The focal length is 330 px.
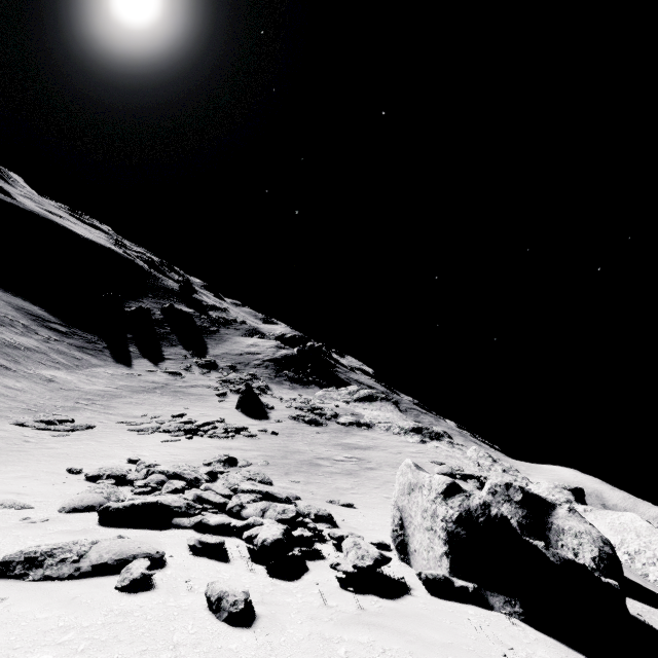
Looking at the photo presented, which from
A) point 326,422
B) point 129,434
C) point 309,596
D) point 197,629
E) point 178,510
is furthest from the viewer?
point 326,422

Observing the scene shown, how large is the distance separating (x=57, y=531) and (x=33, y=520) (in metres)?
0.88

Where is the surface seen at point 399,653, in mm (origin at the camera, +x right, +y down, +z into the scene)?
(756, 3482, 3531)

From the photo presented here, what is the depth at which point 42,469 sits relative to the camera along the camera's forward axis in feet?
37.8

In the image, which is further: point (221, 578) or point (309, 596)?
point (221, 578)

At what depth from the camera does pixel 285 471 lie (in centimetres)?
1501

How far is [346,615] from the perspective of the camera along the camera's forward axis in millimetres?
4270

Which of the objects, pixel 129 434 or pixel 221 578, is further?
pixel 129 434

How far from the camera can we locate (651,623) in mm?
5844

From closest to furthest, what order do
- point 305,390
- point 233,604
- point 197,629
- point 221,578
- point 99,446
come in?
point 197,629 → point 233,604 → point 221,578 → point 99,446 → point 305,390

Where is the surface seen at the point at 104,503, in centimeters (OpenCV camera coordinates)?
(-549, 426, 804)

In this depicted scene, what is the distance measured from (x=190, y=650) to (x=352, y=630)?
1.81m

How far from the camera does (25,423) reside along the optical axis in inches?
682

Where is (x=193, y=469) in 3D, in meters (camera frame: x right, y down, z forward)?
(-4.93, 5.12, 12.00)

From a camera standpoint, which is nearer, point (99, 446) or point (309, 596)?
point (309, 596)

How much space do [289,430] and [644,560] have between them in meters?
18.7

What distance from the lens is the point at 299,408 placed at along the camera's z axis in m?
30.7

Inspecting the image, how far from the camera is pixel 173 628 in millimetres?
3570

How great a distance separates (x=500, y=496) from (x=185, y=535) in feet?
26.6

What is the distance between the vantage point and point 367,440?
24922mm

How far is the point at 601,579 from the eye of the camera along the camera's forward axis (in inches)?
222

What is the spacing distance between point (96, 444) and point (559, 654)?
18.6 m

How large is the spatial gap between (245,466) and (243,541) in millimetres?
8192
